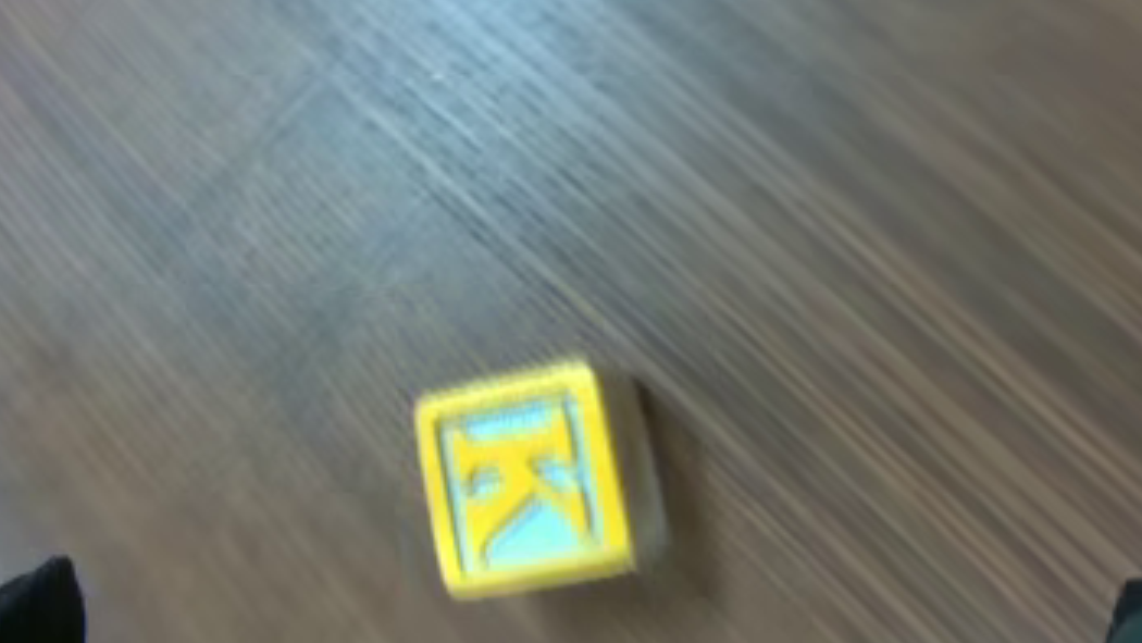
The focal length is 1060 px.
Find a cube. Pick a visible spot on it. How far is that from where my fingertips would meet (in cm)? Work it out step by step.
Where the fingertips would meet: pixel (591, 629), depth: about 9.5 cm
Cube: pixel (526, 439), depth: about 16.2 cm
Ahead = object depth - fingertip depth = 16.2 - 9.5 = 6.7 cm
Right of the fingertips: about -1.0 cm
Down from the fingertips: about -0.5 cm
Total distance = sqrt(ahead^2 + right^2 + down^2) = sqrt(6.7^2 + (-1.0)^2 + (-0.5)^2) = 6.8 cm
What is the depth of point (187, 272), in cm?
21.7
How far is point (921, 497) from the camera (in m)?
0.177
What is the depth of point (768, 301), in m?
0.188
